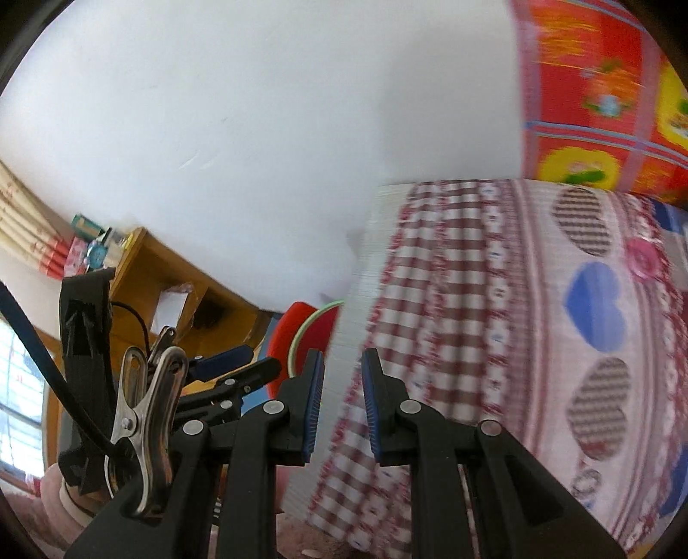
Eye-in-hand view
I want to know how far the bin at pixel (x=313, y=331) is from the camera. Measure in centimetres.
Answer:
64.6
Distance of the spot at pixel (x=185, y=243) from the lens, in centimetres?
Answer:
71.7
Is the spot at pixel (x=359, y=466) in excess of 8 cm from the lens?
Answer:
Yes
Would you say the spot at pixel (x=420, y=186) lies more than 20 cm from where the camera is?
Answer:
Yes
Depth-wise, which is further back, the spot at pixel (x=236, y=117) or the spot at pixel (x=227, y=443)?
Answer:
spot at pixel (x=236, y=117)
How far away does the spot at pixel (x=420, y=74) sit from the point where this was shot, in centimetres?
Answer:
17.4
